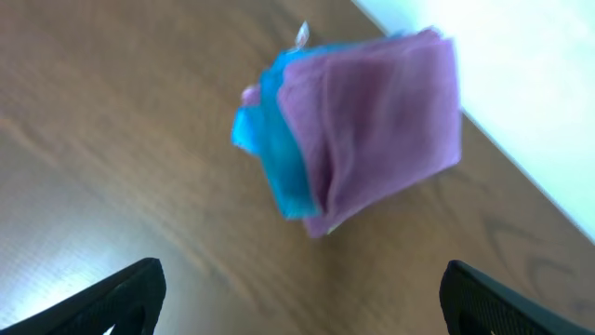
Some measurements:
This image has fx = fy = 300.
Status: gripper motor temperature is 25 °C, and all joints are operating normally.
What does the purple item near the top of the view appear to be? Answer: A folded cloth
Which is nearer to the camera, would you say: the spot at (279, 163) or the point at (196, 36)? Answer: The spot at (279, 163).
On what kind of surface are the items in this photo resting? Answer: The items are resting on a brown surface with a wood-like grain.
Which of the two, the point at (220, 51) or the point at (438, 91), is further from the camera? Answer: The point at (220, 51).
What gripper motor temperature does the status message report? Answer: The reported gripper motor temperature is 25 °C.
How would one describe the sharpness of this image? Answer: Somewhat blurry
